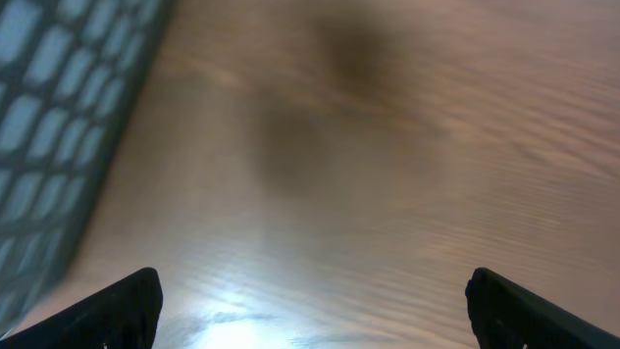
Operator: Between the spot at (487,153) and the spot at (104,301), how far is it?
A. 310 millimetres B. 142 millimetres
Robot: A. 310 millimetres
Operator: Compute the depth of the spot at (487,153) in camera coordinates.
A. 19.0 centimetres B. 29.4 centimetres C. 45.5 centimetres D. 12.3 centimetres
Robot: B. 29.4 centimetres
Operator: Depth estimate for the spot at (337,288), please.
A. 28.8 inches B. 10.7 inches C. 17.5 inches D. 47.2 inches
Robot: B. 10.7 inches
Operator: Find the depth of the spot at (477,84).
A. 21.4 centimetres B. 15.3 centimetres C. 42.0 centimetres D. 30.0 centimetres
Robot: D. 30.0 centimetres
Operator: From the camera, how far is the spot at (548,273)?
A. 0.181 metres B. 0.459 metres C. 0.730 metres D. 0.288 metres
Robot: D. 0.288 metres
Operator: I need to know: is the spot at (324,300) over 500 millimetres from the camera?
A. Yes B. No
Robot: B. No
